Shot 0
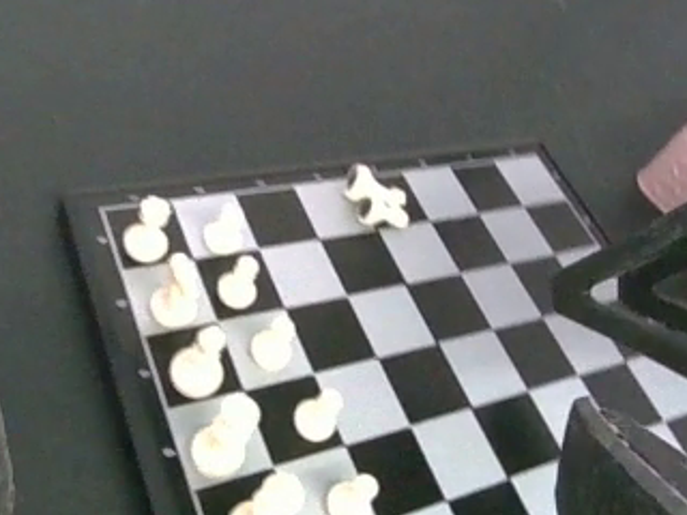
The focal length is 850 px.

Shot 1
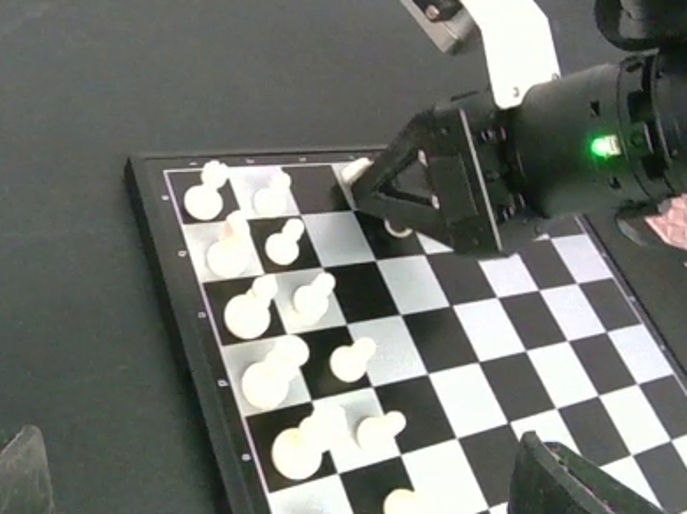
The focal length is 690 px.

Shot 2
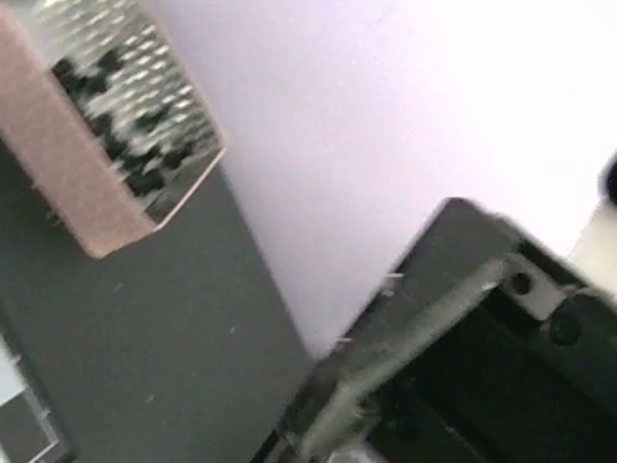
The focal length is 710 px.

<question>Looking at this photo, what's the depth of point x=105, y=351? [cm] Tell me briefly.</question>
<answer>Close to 44.5 centimeters.</answer>
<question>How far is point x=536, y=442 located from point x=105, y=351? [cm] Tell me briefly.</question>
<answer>I get 33.4 centimeters.</answer>
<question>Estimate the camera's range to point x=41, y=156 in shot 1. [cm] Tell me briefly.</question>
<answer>It's 31.9 centimeters away.</answer>
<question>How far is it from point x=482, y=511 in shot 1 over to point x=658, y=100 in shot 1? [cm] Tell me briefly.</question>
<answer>Roughly 17.7 centimeters in a straight line.</answer>
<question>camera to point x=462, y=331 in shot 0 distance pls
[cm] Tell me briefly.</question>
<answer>Maybe 39.0 centimeters.</answer>
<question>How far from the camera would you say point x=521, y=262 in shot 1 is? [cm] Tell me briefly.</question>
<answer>Estimated at 39.7 centimeters.</answer>
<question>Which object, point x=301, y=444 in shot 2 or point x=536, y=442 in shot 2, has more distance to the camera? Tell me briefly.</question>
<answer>Point x=536, y=442 in shot 2 lies farther out.</answer>
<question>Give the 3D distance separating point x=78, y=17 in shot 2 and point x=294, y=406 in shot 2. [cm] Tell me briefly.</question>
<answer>Just about 51.7 centimeters.</answer>
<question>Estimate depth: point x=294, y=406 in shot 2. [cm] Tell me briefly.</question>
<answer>11.3 centimeters.</answer>
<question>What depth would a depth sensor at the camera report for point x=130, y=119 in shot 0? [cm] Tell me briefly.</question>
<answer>Estimated at 41.2 centimeters.</answer>
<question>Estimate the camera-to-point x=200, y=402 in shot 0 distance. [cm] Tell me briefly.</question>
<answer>32.3 centimeters from the camera.</answer>
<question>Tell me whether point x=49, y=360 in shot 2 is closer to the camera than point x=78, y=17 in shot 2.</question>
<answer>Yes</answer>
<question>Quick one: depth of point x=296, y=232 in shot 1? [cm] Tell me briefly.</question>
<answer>The depth is 31.9 centimeters.</answer>
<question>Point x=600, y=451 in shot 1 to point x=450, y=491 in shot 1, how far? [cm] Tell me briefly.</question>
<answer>Best guess: 9.2 centimeters.</answer>
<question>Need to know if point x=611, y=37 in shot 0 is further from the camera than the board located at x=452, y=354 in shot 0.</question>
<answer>Yes</answer>
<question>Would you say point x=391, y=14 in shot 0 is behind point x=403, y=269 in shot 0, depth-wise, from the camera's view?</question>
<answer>Yes</answer>
